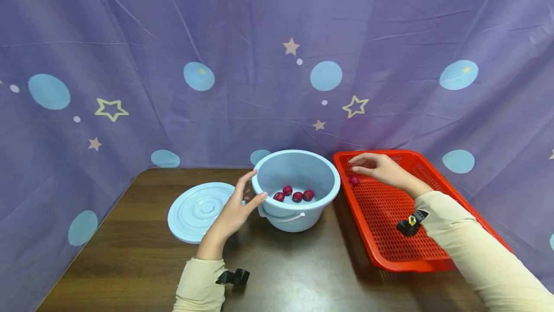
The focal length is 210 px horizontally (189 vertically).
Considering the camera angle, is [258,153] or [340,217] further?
[258,153]

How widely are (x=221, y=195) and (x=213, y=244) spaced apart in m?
0.227

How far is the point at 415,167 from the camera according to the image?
0.600m

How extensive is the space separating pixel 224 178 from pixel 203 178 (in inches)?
2.63

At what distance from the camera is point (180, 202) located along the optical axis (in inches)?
21.42

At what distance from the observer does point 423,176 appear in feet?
1.927

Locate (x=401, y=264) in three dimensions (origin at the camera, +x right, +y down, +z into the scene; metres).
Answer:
(0.206, 0.210, 0.359)

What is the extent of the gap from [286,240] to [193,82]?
0.478 m

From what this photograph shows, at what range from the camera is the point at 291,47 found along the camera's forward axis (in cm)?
44.8

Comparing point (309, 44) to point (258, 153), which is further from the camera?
point (258, 153)

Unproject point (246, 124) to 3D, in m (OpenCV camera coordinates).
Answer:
(-0.103, -0.099, 0.587)

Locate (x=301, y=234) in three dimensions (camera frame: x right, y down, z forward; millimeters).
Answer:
(48, 216, 512)

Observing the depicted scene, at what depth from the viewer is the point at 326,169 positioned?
1.591 feet

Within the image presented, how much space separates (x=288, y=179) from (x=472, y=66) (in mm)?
521

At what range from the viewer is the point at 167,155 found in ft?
2.148

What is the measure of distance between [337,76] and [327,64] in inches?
1.51

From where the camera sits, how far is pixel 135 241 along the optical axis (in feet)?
1.581

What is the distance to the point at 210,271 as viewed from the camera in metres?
0.333

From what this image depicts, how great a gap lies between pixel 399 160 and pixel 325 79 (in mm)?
361

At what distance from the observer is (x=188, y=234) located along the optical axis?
1.635 ft

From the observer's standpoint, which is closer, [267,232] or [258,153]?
[267,232]
